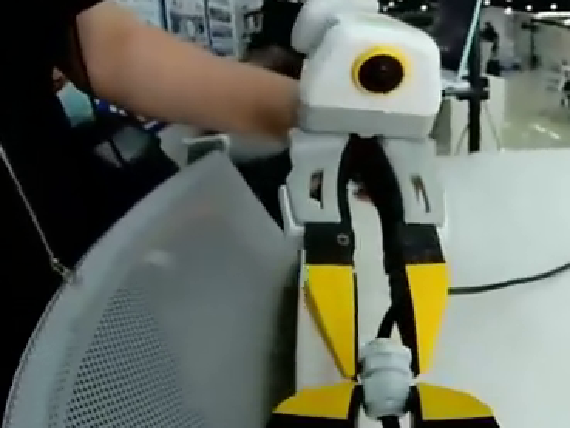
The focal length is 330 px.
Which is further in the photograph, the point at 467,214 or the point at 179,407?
the point at 467,214

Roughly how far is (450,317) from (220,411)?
22.0 centimetres

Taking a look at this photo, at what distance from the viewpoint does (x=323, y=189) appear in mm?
161

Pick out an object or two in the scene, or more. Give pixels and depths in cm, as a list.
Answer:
- gland [385,376]: 10.5 cm

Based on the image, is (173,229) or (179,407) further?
(173,229)

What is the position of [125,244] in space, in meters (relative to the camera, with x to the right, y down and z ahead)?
(-0.129, 0.022, 0.239)

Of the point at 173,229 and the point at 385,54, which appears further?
the point at 173,229

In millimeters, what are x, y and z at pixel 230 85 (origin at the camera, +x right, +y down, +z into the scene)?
(-52, -110, 270)

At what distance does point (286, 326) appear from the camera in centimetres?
32.8

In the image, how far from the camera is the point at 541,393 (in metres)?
0.166

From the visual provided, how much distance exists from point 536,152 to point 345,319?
0.701 m

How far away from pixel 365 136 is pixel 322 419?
0.150 metres

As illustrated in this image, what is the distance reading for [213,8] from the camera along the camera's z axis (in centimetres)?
331.3

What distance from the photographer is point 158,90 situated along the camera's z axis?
27.4 cm

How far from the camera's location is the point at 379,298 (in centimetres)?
31.4

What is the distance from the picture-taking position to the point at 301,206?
0.155 metres

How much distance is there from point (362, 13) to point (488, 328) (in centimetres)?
27.5

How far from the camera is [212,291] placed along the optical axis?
0.923ft
